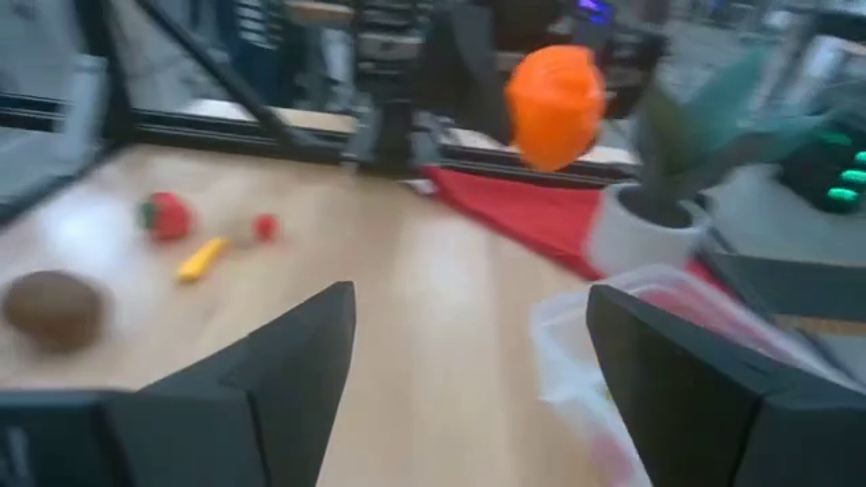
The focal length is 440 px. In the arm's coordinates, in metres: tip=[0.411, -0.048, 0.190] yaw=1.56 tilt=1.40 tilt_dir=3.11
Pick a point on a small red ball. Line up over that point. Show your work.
Small red ball: at (265, 225)
Going straight down, the gripper lands: below the image
Gap right in the image ~ -0.161 m
Gap up in the image ~ 0.302 m
Image right, in the arm's axes = (cos(yaw), sin(yaw)) = (cos(1.56), sin(1.56)) = (0.011, 1.000)
Image up, in the arm's axes = (-sin(yaw), cos(yaw)) = (-1.000, 0.011)
Move = gap right * image right + gap up * image up = -0.161 * (0.011, 1.000) + 0.302 * (-1.000, 0.011) = (-0.304, -0.158) m
Goal = tip + move = (0.411, -0.048) + (-0.304, -0.158) = (0.107, -0.206) m
Length of the move = sqrt((-0.304)**2 + (-0.158)**2) = 0.343 m
Lined up to begin with (within 0.02 m)? 0.343 >= 0.02, so no
